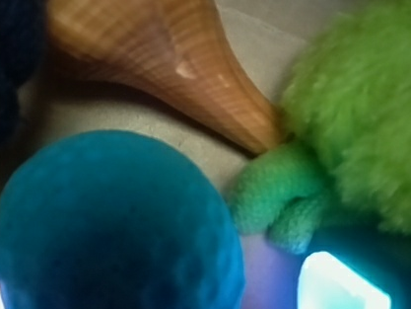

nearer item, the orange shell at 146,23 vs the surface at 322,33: The orange shell at 146,23
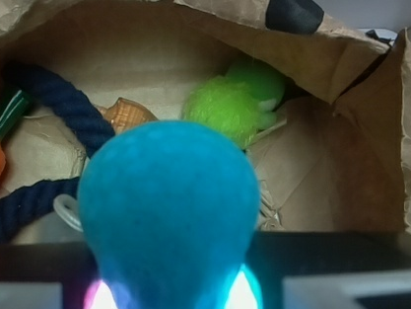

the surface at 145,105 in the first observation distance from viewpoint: 6.3 cm
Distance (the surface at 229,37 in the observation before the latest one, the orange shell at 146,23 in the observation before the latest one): 2.3 cm
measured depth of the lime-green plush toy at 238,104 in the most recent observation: 18.7 cm
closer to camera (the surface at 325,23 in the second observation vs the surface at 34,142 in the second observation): The surface at 325,23 in the second observation
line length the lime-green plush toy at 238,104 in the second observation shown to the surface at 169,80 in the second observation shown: 4.6 cm
